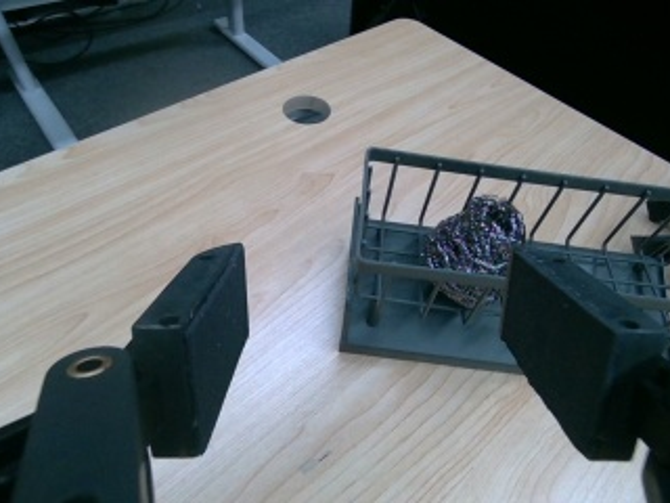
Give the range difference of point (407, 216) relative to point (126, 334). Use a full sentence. The distance from the camera to point (407, 216) exceeds that to point (126, 334) by 8.7 cm.
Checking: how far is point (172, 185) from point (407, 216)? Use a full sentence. The segment joining point (172, 185) and point (407, 216) has a length of 20.4 cm.
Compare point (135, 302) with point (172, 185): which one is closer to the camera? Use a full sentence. Looking at point (135, 302) and point (172, 185), the camera sits closer to point (135, 302).
